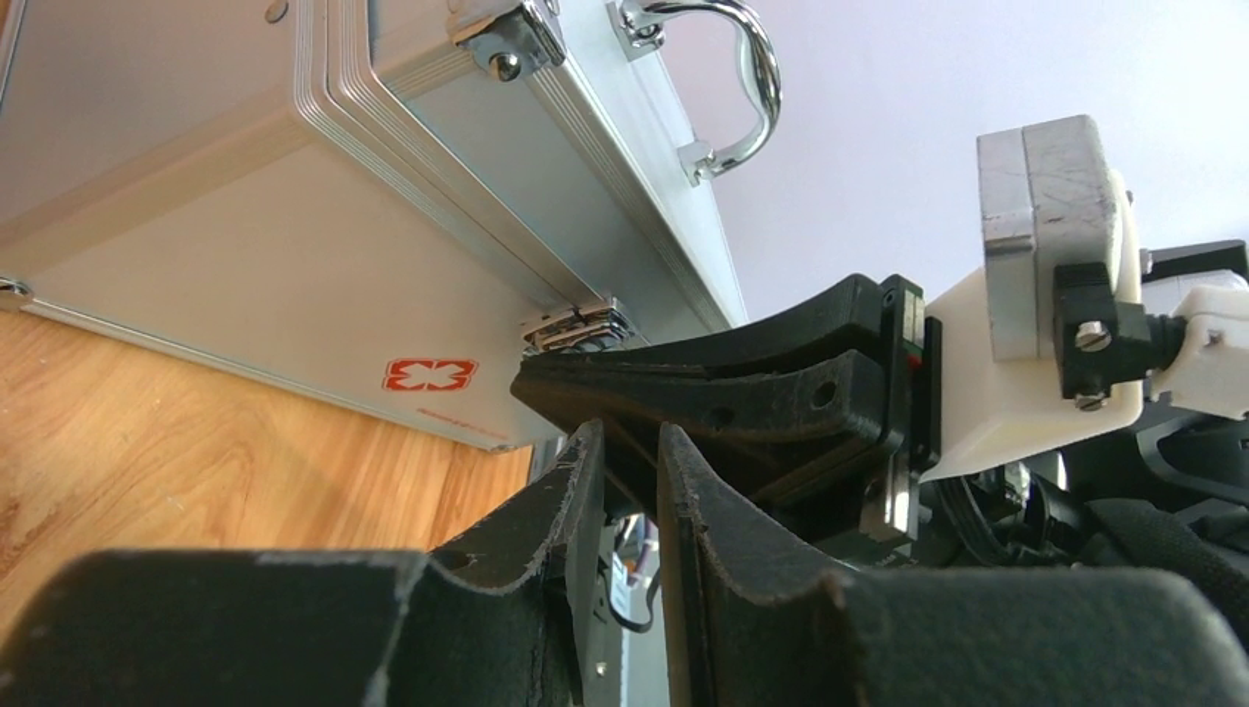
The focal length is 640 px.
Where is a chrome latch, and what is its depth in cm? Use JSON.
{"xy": [586, 330], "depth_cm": 21.7}
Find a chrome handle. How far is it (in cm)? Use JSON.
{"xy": [713, 162], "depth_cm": 27.8}
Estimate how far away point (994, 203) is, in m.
0.127
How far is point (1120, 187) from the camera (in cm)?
12.1
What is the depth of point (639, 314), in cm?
23.0
